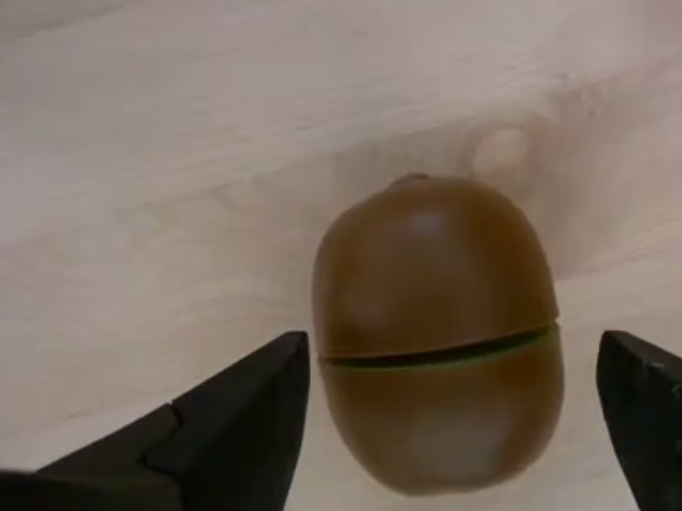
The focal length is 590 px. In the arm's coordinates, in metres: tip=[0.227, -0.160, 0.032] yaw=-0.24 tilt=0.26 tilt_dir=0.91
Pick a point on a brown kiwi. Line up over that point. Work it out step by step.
Brown kiwi: at (435, 280)
Spot straight below the gripper: (442, 352)
Error right in the image ≈ -0.001 m
Error up in the image ≈ 0.014 m
Image right, in the arm's axes = (cos(yaw), sin(yaw)) = (cos(-0.24), sin(-0.24)) = (0.971, -0.238)
Image up, in the arm's axes = (-sin(yaw), cos(yaw)) = (0.238, 0.971)
Move = error right * image right + error up * image up = -0.001 * (0.971, -0.238) + 0.014 * (0.238, 0.971) = (0.002, 0.014) m
New position = tip + move = (0.227, -0.160) + (0.002, 0.014) = (0.229, -0.146) m
Length of the move = sqrt(0.002^2 + 0.014^2) = 0.014 m
Lined up already (within 0.02 m)? 0.014 < 0.02, so yes
